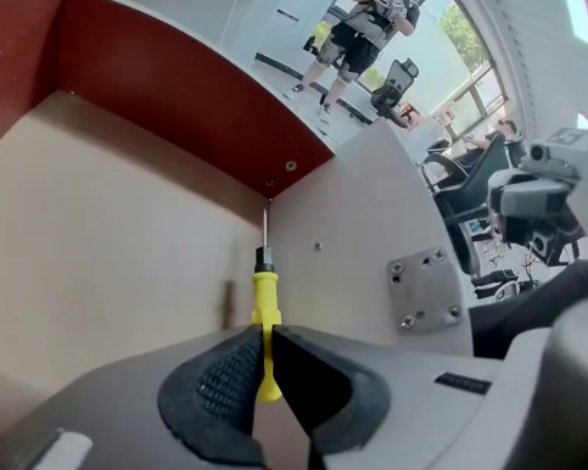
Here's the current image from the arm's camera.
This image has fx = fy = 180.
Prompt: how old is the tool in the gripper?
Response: Can't tell its age from a photo.

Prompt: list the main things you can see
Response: screwdriver, gripper fingers, red panel, pale panels, screws, metal plate, office chairs, robot arm, person, windows

Prompt: Would you say the spot at pixel <425, 292> or the spot at pixel <267, 210> is farther from the camera?
Response: The spot at pixel <267, 210>, I'd say.

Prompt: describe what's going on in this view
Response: A dark two-fingered gripper is holding a yellow and black screwdriver, with its tip pointed toward the corner where a red panel meets a pale one. A metal plate with screws is fixed to the pale panel on the right. Behind it is a bright room with office chairs, a robot arm and a person standing in shorts.

Prompt: How much more distant than the spot at pixel <130, 297> is the spot at pixel <268, 149>?
Response: That's about 81 mm.

Prompt: Length of the straight line joining the spot at pixel <267, 210> and the red panel near <175, 85>?
Response: 159 mm or so.

Prompt: How much further away from here is the spot at pixel <308, 203> than the red panel near <175, 85>?
Response: by 75 mm

